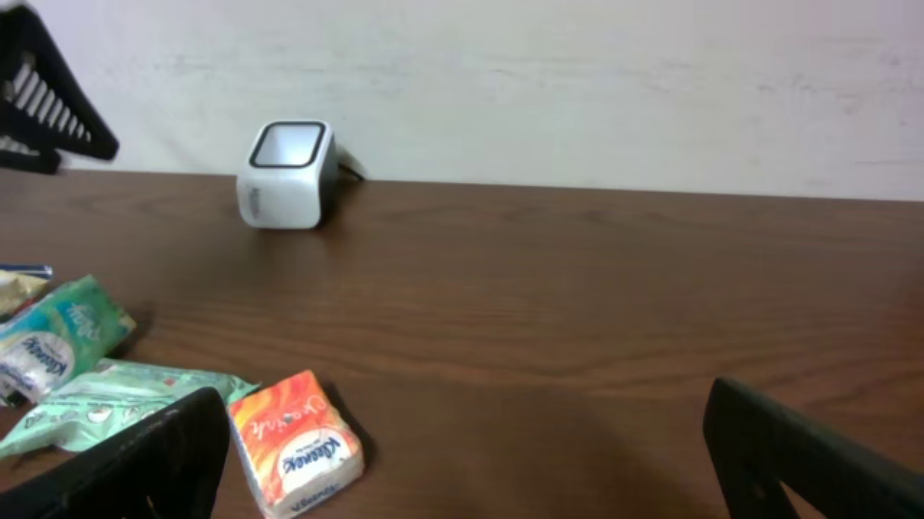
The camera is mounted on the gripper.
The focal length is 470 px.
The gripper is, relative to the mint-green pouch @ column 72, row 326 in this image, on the right.
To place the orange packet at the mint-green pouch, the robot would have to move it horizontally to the left in the image.
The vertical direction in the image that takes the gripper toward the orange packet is down.
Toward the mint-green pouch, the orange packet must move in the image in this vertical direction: up.
